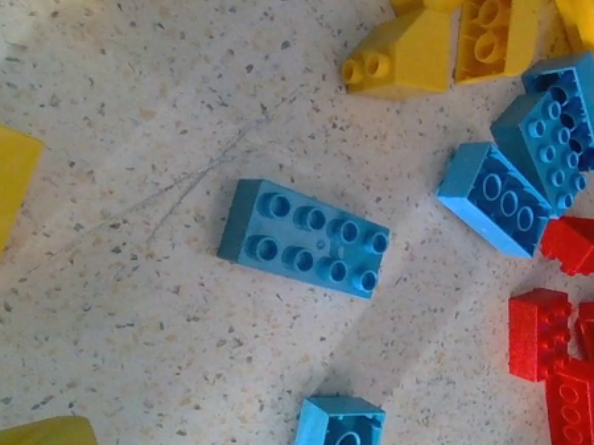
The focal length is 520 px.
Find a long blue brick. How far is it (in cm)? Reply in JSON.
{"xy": [305, 237], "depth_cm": 19.6}
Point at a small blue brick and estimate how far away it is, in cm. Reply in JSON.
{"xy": [338, 441], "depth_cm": 21.4}
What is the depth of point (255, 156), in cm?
19.9
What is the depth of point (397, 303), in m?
0.252
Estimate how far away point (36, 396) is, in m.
0.165
